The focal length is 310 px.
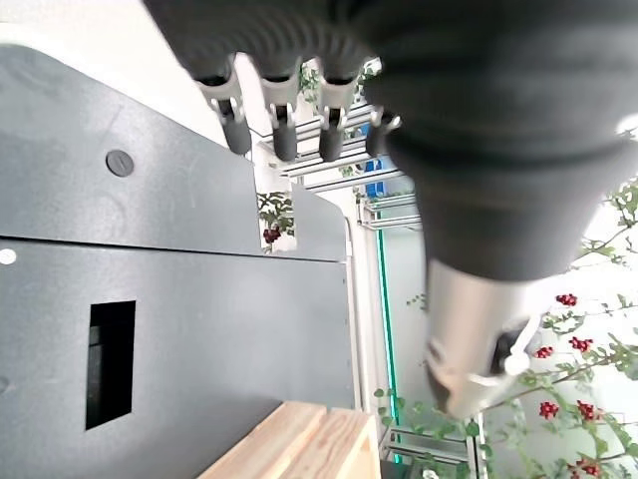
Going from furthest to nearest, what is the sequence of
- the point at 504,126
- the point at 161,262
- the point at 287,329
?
1. the point at 287,329
2. the point at 161,262
3. the point at 504,126

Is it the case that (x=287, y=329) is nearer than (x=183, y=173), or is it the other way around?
(x=183, y=173)

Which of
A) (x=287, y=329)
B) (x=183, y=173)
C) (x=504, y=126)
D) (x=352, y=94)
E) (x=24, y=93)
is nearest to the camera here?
(x=504, y=126)

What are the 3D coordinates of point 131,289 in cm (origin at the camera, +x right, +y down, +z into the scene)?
(-16.0, 2.9, 25.9)

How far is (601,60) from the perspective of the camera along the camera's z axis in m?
0.042

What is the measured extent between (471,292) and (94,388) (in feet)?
0.882

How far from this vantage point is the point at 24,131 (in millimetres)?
205

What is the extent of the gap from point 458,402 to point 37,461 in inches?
10.02

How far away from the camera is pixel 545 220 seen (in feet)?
0.182

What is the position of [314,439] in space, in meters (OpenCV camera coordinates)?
(-0.011, 0.208, 0.350)

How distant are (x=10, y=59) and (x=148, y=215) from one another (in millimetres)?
130

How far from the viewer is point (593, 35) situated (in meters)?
0.040

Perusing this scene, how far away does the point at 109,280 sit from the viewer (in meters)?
0.244

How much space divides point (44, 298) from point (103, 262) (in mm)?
44

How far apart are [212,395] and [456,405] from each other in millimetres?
299

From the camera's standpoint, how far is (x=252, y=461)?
32.5 cm

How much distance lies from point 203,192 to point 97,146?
106 mm

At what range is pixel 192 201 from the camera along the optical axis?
324 millimetres

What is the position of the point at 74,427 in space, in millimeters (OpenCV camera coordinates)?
(-171, 118, 212)

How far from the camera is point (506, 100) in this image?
0.046m

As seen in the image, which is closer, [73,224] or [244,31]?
[244,31]

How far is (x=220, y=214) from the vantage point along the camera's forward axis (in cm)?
36.0

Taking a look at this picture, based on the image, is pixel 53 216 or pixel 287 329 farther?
pixel 287 329
